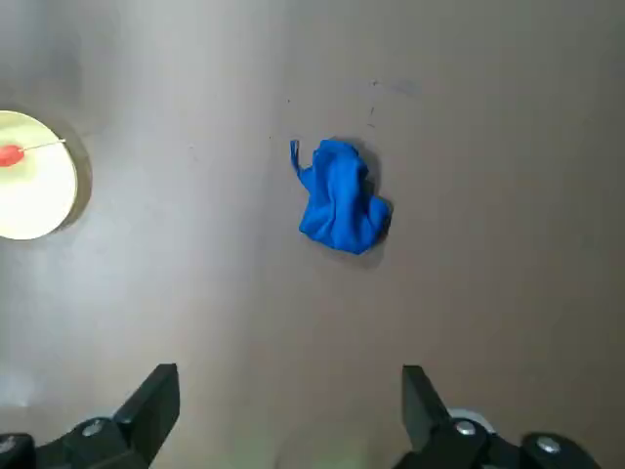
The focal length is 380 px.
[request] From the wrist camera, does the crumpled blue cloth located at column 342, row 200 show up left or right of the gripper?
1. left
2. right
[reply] 2.
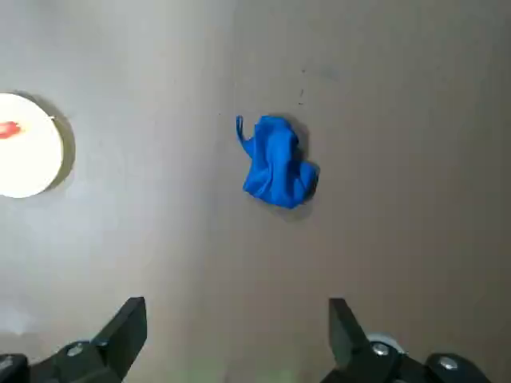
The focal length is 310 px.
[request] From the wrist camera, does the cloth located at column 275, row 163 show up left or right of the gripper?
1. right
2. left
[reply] 1.
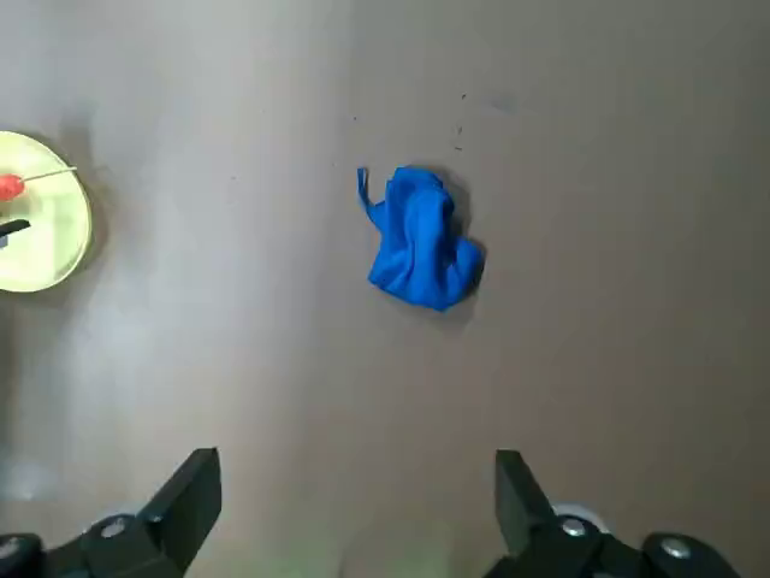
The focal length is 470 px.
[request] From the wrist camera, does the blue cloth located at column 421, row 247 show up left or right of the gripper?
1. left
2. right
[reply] 2.
